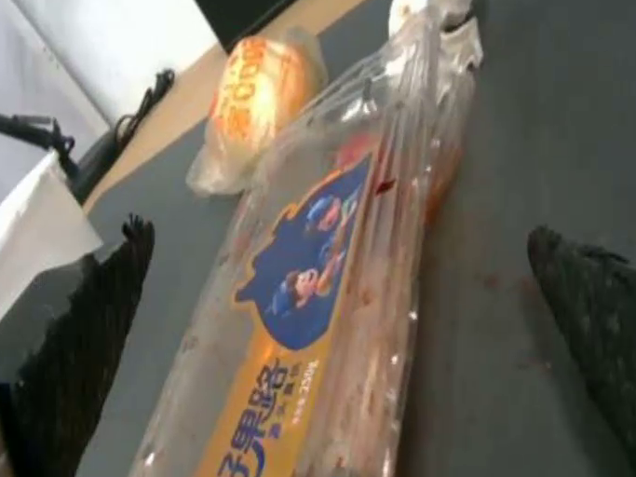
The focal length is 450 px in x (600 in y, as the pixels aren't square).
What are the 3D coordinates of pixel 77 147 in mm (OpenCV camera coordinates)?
(-517, -146, 951)

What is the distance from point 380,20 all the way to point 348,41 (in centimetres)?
2.7

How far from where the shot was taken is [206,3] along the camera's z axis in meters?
0.62

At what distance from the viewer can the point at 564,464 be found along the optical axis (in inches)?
4.39

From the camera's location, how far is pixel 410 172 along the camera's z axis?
16.4 centimetres

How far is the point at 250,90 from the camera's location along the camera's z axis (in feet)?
0.93

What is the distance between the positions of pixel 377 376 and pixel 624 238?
0.08 meters

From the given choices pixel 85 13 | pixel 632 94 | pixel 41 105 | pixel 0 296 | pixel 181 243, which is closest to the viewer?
pixel 632 94

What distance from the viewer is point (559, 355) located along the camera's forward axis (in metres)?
0.13

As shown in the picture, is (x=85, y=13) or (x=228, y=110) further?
(x=85, y=13)

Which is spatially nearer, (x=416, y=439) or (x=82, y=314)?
(x=82, y=314)

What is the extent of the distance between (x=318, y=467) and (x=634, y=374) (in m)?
0.07

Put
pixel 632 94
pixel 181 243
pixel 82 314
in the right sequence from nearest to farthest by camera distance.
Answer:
1. pixel 82 314
2. pixel 632 94
3. pixel 181 243

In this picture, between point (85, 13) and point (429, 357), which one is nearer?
point (429, 357)

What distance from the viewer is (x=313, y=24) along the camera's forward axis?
1.505 ft

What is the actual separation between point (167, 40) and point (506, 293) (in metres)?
0.76

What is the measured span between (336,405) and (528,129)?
113 mm

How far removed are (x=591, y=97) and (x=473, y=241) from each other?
0.194 ft

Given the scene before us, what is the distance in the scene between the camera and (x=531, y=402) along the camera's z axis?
4.87 inches

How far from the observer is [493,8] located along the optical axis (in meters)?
0.24

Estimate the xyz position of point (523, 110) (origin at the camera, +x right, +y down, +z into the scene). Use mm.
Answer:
(83, -39, 185)

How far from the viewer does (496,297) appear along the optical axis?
0.15m

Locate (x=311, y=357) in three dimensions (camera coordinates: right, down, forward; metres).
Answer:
(-0.002, 0.027, 0.138)
